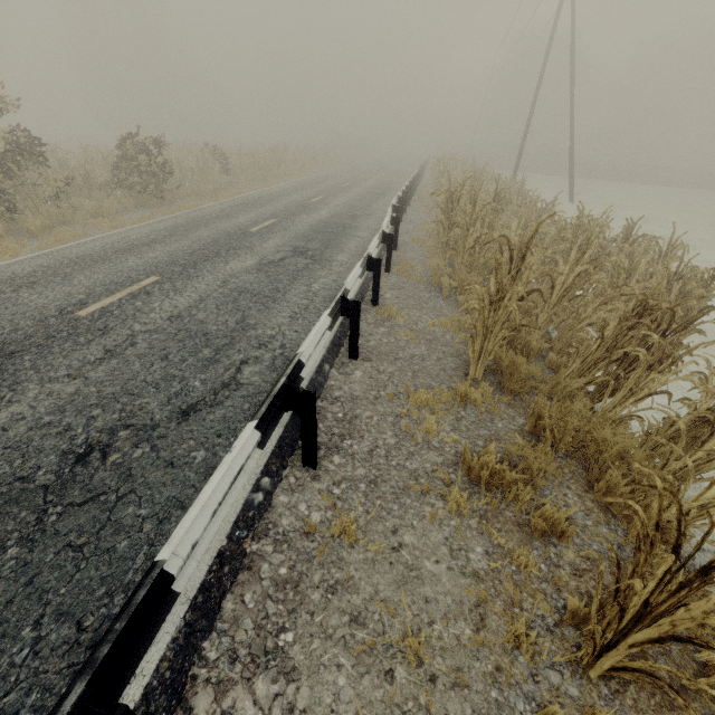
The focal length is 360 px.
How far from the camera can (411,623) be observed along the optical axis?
238 cm

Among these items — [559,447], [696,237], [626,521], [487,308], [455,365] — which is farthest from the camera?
[696,237]

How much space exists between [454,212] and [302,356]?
6.15 meters

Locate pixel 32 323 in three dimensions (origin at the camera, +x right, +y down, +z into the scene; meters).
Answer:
(-4.57, -0.48, 5.03)

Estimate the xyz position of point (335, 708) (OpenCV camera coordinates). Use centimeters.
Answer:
(-12, 198, 201)

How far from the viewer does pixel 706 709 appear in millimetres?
2117

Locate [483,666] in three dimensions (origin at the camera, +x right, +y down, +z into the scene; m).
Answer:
(0.78, 1.91, 2.21)

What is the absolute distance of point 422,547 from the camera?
9.29 ft

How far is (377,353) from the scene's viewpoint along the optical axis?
5.32 metres

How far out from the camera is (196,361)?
14.8 ft

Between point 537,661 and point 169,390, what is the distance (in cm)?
398

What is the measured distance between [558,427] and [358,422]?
213 cm

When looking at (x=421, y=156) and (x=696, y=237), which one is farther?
(x=421, y=156)

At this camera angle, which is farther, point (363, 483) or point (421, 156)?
point (421, 156)

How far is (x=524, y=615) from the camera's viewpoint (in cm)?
230

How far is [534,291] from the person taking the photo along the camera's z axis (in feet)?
15.4

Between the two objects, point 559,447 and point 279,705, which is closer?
point 279,705

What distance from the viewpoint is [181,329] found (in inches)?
203

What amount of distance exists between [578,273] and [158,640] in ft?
21.1

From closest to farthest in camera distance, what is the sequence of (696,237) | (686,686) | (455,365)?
(686,686) → (455,365) → (696,237)

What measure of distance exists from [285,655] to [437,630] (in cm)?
98
